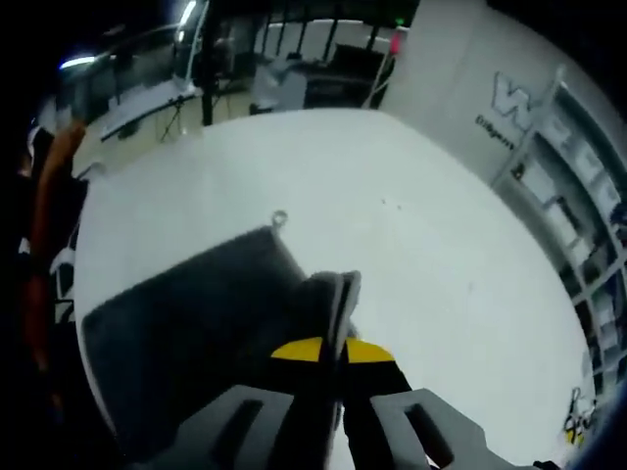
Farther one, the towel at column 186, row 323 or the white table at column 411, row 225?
white table

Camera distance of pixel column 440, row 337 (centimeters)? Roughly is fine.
24

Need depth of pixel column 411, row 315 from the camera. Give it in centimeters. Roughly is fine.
25

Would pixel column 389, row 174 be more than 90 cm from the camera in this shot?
Nope

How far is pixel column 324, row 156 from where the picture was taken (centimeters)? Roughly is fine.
43

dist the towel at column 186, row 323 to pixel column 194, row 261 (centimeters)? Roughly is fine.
8

